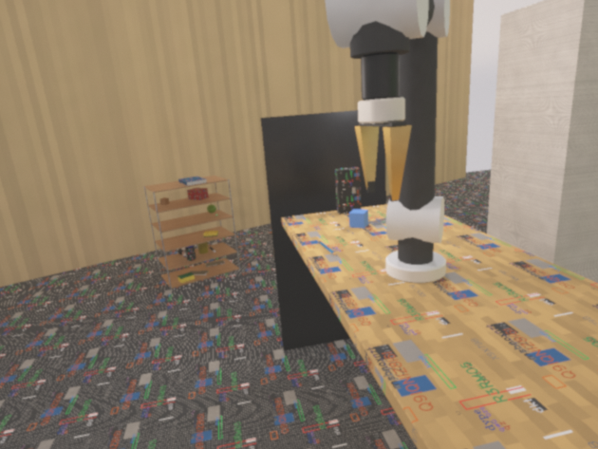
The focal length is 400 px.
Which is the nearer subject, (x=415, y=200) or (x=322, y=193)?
(x=415, y=200)

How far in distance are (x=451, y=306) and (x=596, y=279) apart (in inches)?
65.77

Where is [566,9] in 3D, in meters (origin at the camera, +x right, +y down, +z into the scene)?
(1.126, -0.904, 1.658)

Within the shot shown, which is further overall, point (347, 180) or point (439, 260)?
point (347, 180)

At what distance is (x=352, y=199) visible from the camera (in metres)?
1.529

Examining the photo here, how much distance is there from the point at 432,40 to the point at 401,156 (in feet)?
1.222

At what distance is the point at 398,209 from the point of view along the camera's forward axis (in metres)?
0.908

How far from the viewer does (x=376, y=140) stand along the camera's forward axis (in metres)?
0.634

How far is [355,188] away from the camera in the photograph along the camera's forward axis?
151.8cm

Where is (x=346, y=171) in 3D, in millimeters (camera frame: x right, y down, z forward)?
(182, -201, 1495)

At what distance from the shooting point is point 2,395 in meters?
1.891

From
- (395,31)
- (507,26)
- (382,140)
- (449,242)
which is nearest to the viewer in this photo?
(395,31)

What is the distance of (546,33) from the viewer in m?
1.770

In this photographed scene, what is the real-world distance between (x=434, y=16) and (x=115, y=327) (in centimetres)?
241.6

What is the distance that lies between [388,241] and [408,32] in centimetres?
75.5

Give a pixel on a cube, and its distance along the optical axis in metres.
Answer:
(358, 218), 1.343 metres

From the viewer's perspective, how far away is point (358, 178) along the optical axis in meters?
1.510

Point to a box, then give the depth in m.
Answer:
[347,189], 1.515 m

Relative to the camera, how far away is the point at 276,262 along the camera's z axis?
1.927 m
